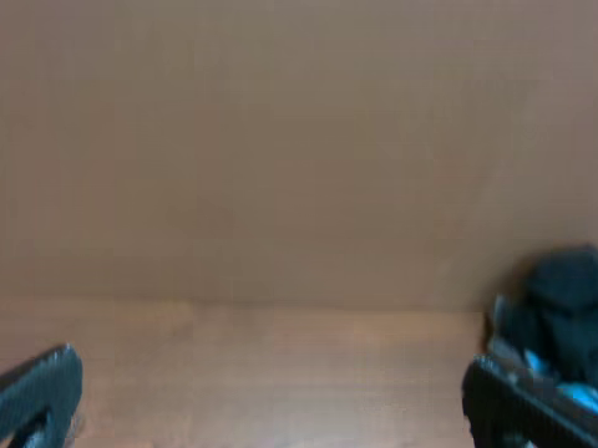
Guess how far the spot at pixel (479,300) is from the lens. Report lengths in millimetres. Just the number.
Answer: 798
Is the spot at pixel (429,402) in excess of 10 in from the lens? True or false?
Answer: true
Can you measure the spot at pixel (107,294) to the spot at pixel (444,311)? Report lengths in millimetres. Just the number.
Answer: 636
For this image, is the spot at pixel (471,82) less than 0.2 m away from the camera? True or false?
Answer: false
